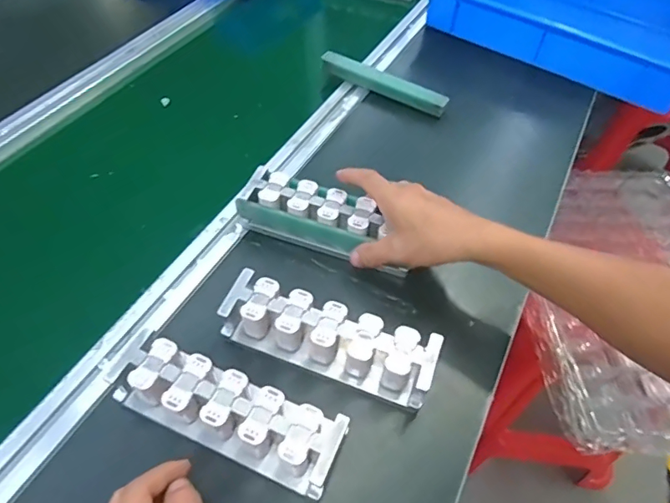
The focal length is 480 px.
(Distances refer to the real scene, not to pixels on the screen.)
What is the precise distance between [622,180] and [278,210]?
74.9 cm

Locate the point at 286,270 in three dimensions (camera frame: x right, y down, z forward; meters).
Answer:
(-0.051, 0.020, 0.508)

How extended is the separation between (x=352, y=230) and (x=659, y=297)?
265mm

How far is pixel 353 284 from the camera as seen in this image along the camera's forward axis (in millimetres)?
498

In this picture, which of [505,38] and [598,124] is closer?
[505,38]

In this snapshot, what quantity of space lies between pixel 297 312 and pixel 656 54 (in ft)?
2.88

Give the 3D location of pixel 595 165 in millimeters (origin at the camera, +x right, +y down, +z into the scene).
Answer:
(837, -276, 1553)

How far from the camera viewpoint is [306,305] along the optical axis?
16.79 inches

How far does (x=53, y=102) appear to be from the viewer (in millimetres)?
686

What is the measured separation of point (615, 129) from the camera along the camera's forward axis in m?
1.46

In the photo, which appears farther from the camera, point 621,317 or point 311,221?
point 311,221

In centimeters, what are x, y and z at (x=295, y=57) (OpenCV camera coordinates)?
(-8.8, -43.2, 107.4)

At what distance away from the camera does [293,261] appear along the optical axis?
0.52 metres

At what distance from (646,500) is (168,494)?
3.708 feet

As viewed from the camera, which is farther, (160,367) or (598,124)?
(598,124)

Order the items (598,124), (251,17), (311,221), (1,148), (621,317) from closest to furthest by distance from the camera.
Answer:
(621,317) → (311,221) → (1,148) → (251,17) → (598,124)

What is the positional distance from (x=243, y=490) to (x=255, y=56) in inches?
32.50

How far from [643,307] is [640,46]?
2.556 ft

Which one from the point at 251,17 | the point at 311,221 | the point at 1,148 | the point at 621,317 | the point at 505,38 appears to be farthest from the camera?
the point at 251,17

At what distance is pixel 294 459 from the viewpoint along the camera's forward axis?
13.75 inches

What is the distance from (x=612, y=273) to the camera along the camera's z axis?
14.06 inches

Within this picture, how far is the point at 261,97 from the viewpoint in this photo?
0.98 metres

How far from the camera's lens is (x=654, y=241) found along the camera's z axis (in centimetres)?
84.9
